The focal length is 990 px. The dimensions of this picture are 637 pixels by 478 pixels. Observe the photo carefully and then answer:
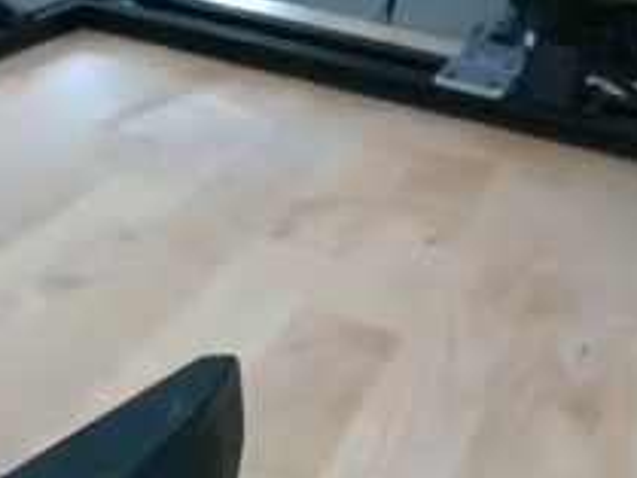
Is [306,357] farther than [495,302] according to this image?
No

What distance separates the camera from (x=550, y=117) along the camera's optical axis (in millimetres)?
665

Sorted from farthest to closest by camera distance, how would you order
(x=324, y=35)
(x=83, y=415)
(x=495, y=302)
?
(x=324, y=35) → (x=495, y=302) → (x=83, y=415)

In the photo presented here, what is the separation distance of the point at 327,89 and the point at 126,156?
185mm

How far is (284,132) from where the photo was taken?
2.072ft

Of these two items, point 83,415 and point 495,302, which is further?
point 495,302

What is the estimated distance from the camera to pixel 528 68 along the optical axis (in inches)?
26.60

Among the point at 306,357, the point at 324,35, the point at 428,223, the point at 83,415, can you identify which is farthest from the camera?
the point at 324,35

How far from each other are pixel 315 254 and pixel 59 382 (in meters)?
0.151

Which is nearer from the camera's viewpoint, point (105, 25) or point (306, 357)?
point (306, 357)

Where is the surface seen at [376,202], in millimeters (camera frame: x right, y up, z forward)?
(34, 21, 555)

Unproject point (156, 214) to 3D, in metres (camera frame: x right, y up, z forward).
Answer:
(-0.081, 0.013, 0.515)

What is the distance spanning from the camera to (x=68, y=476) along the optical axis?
0.078 m

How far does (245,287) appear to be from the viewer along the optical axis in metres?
0.463

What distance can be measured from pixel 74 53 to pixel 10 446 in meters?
0.416

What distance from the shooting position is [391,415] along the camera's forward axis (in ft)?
1.281

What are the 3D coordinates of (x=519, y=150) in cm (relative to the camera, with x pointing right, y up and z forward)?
(13.4, 5.8, 64.1)

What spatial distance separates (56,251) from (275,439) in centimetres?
16.4

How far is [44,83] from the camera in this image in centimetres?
65.6

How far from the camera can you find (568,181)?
0.608 metres

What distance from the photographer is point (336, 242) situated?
511 millimetres

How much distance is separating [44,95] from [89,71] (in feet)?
0.181

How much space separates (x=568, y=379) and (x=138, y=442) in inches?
14.23
